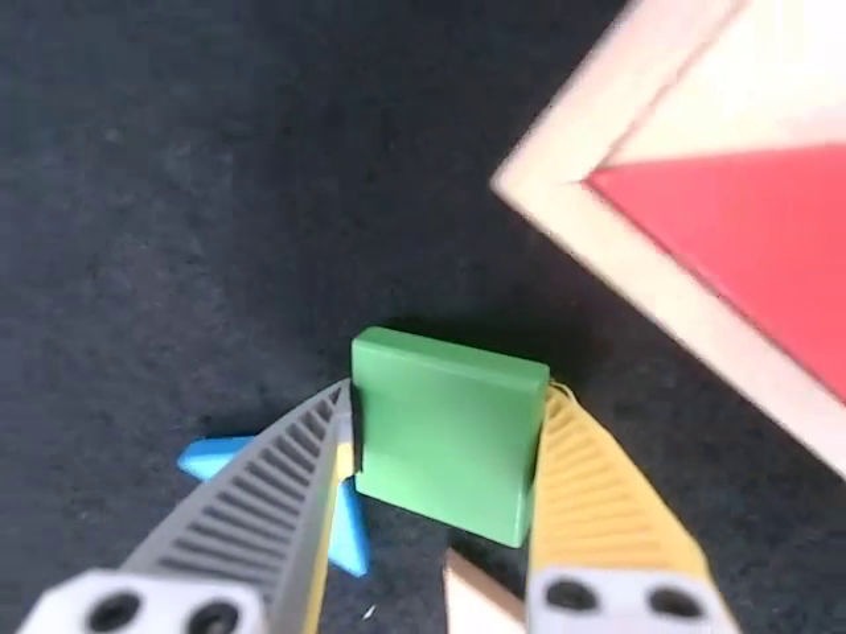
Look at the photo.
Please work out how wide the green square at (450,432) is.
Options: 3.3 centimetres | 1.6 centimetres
3.3 centimetres
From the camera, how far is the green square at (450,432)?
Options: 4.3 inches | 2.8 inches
4.3 inches
